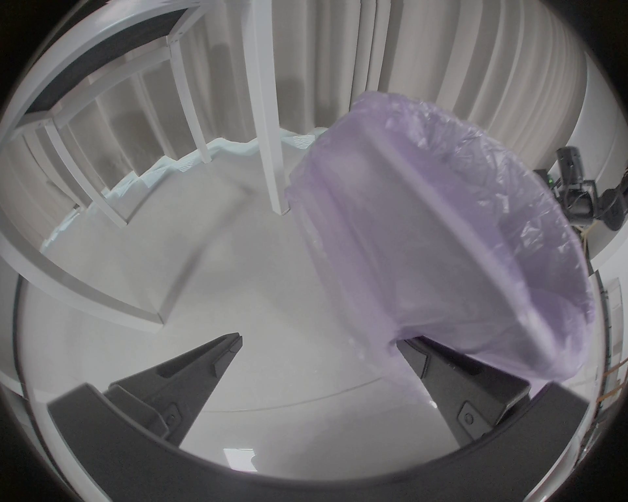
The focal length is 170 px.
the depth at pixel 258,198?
around 37.1 cm

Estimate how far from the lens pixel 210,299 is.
around 25.3 cm

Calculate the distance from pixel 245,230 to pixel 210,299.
around 14.7 cm

